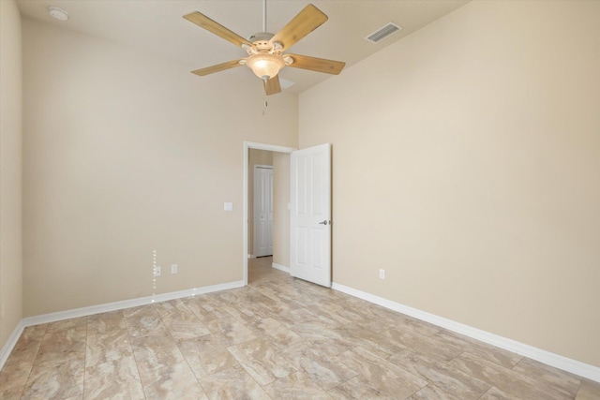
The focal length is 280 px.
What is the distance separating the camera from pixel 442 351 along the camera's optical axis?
7.73 feet

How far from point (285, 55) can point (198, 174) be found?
229 centimetres

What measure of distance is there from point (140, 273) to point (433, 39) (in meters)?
4.27

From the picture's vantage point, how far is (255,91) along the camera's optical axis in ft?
14.3

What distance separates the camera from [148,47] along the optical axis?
3371 mm

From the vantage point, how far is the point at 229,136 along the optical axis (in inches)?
163

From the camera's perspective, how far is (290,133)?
4.79 m

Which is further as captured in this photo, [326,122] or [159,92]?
[326,122]

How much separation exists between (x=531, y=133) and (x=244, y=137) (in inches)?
135

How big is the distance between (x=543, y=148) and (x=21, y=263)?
484 centimetres

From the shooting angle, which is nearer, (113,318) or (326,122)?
(113,318)

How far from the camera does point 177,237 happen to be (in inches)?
146

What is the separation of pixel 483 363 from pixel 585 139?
186 centimetres

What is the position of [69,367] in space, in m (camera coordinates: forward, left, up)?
(2.12, 1.75, -1.28)

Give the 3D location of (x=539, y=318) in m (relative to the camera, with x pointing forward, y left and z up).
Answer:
(2.24, -1.93, -0.95)

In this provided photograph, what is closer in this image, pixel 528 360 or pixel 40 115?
pixel 528 360

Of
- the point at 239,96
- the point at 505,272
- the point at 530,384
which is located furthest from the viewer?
the point at 239,96

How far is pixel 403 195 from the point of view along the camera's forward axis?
10.6 ft

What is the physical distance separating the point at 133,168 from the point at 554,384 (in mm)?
4399

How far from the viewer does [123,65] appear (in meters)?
3.34

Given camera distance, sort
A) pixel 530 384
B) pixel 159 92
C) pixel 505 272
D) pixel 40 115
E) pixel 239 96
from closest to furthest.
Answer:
pixel 530 384, pixel 505 272, pixel 40 115, pixel 159 92, pixel 239 96

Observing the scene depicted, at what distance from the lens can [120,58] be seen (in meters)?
3.32

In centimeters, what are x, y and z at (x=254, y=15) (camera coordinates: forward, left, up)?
(276, 45, 183)
